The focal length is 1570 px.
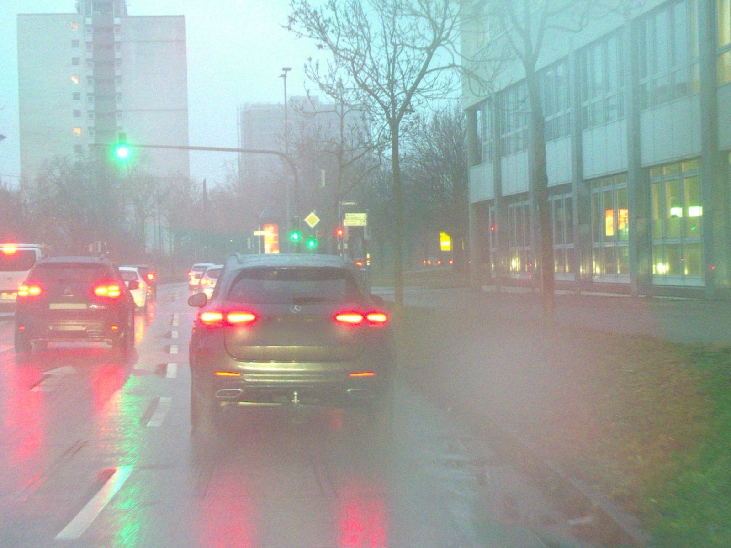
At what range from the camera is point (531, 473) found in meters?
11.3

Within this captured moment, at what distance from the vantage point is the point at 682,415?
1227cm

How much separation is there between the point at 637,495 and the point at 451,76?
22.5m

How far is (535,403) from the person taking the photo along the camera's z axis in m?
14.9

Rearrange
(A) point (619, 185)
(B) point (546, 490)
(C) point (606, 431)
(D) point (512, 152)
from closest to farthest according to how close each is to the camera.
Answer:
(B) point (546, 490), (C) point (606, 431), (A) point (619, 185), (D) point (512, 152)

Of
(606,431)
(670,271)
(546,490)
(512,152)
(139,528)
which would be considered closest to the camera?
(546,490)

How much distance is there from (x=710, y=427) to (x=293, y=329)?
378cm

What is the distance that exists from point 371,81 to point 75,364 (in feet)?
29.2

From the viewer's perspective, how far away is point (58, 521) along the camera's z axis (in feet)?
30.9

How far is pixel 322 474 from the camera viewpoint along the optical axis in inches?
522

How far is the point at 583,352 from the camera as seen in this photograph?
60.5 ft

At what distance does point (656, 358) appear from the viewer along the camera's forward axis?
16636 mm

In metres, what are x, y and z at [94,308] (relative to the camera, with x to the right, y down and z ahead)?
(-4.33, 0.56, 25.12)

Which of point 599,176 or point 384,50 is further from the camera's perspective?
point 599,176

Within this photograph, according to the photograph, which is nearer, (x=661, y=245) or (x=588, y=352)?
(x=588, y=352)

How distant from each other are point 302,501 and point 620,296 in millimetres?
27089

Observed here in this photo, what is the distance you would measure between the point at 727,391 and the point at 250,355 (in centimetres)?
408

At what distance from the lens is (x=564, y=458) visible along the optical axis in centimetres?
1104

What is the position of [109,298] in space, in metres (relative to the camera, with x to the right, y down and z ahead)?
(-4.12, 0.39, 25.23)

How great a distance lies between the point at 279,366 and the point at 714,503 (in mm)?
5431

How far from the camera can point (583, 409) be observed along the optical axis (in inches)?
531

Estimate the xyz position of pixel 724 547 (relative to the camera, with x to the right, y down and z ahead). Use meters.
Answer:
(1.75, 1.33, 7.63)

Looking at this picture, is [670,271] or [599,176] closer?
[670,271]
